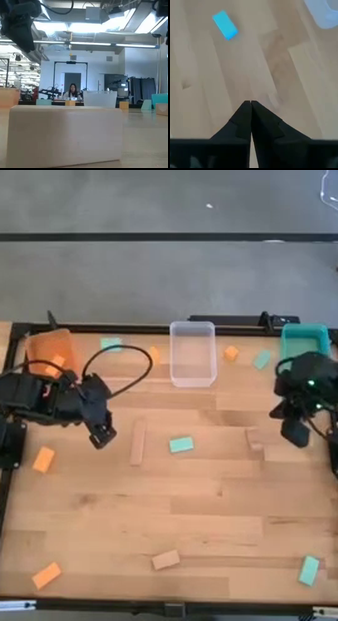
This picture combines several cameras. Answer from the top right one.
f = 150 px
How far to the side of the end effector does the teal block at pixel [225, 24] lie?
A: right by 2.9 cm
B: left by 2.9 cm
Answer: B
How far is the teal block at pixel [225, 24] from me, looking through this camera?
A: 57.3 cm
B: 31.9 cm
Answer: B
